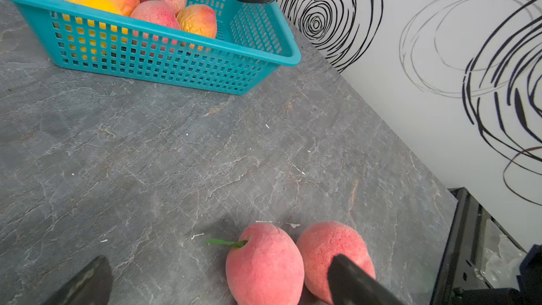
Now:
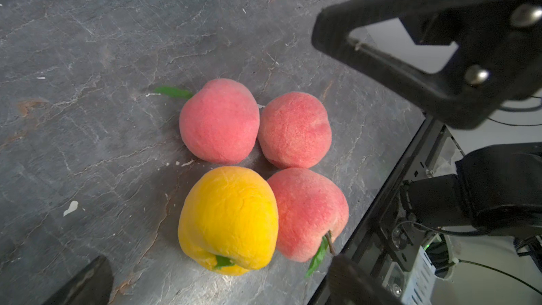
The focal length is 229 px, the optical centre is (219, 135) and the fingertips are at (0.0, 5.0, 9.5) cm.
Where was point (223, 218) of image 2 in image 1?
out of view
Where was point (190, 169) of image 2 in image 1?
out of view
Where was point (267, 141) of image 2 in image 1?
[310, 277]
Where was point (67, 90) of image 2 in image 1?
[125, 249]
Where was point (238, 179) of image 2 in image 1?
out of view
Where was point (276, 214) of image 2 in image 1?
out of view
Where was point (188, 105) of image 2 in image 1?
[235, 259]
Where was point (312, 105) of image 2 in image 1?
[351, 242]
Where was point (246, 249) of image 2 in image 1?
out of view
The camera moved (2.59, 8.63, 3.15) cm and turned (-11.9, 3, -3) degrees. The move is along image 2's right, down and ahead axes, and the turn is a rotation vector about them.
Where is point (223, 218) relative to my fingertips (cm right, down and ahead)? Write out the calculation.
In image 1: out of view, so can't triangulate
Estimated depth ≈ 14.5 cm
Right of the camera ≈ 0.3 cm
Down from the camera ≈ 4.9 cm
From the fingertips = (right, down, depth) − fingertips = (0.3, 4.9, 14.5) − (0.0, 5.0, 9.5) = (0.3, -0.1, 5.0) cm
Is that point where the fingertips would close? no
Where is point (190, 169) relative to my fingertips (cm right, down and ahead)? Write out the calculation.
In image 1: out of view, so can't triangulate
Estimated depth ≈ 22.4 cm
Right of the camera ≈ -2.8 cm
Down from the camera ≈ 3.1 cm
From the fingertips = (right, down, depth) − fingertips = (-2.8, 3.1, 22.4) − (0.0, 5.0, 9.5) = (-2.8, -1.9, 12.9) cm
Is that point where the fingertips would close? no
